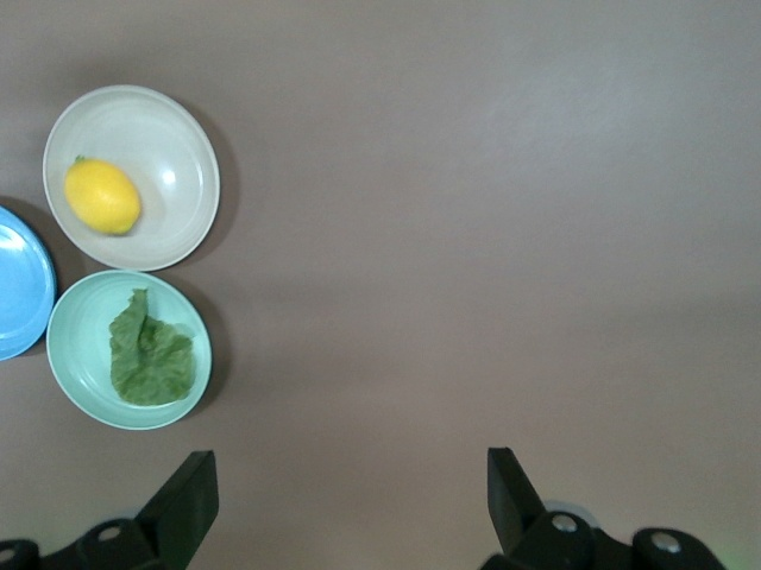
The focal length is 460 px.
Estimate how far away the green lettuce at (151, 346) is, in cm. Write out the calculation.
True size ≈ 9.7 cm
Edge pixels: (111, 348), (192, 346)
Size in the image = √((192 - 111)² + (348 - 346)²) = 81 px
Distance = focal length · true size / size in the image = 460 · 9.7 / 81 = 55.1 cm
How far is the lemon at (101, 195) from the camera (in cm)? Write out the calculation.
True size ≈ 7.0 cm
Edge pixels: (83, 223), (120, 168)
Size in the image = √((120 - 83)² + (223 - 168)²) = 66 px
Distance = focal length · true size / size in the image = 460 · 7.0 / 66 = 48.8 cm
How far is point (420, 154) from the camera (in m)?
0.509
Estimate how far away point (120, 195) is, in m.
0.486
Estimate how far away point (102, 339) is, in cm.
56.3
